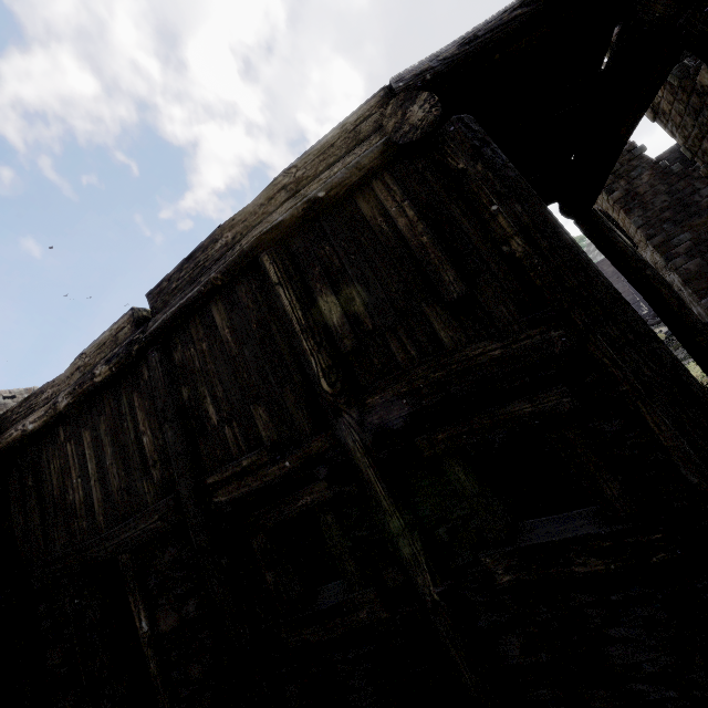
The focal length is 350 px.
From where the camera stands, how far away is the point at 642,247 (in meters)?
17.7

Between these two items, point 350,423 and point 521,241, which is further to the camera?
point 350,423

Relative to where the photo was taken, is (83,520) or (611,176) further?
(611,176)

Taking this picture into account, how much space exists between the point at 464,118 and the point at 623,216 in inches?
745

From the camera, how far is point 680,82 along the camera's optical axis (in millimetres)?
8781

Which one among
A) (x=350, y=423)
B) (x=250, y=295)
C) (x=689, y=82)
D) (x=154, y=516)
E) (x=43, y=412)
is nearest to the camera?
(x=350, y=423)

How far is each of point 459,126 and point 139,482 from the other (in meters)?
5.99

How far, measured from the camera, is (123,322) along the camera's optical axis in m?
5.55

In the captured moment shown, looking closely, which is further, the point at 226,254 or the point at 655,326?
the point at 655,326

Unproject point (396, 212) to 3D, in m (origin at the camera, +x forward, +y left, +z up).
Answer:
(3.64, -0.44, 1.45)

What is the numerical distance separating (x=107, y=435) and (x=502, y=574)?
5.74m

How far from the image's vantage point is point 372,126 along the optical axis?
383cm

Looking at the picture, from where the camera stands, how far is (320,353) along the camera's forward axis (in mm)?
3865

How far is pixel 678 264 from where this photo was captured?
15773 millimetres

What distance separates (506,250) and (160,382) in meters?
4.58

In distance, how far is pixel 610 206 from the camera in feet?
59.2

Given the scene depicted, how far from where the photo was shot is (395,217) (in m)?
3.64

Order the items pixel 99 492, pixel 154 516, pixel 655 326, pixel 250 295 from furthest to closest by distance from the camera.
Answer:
1. pixel 655 326
2. pixel 99 492
3. pixel 154 516
4. pixel 250 295

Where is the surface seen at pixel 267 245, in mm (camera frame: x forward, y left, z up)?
(4324, 1061, 1331)

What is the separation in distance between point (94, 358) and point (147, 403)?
1510 millimetres

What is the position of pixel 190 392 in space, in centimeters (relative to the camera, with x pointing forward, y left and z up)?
(477, 220, -51)

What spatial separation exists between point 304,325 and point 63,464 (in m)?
5.30

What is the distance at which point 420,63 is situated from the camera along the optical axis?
3.56m
